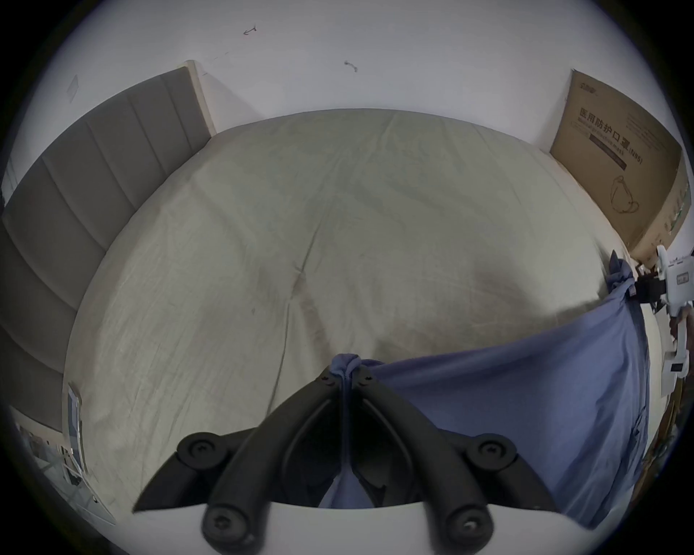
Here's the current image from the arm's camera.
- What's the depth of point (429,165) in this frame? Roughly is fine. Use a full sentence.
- Point (429,165) is at a depth of 290 millimetres.
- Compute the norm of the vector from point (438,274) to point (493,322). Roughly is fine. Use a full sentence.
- The distance of point (438,274) from point (493,322) is about 68 millimetres.
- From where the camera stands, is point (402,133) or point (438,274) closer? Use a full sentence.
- When point (402,133) and point (438,274) are compared by distance to the camera, the closer is point (438,274).
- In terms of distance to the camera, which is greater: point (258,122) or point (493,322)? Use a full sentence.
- Depth comparison of point (258,122) and point (493,322): the farther is point (258,122).
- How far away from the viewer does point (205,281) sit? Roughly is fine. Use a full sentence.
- Point (205,281) is at a depth of 183 millimetres.
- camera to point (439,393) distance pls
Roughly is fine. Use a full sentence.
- Measured from the camera, point (439,393) is 117 millimetres away.
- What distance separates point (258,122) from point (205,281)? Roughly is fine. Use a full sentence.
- As the crow flies, point (258,122) to point (205,281) is 714 millimetres.
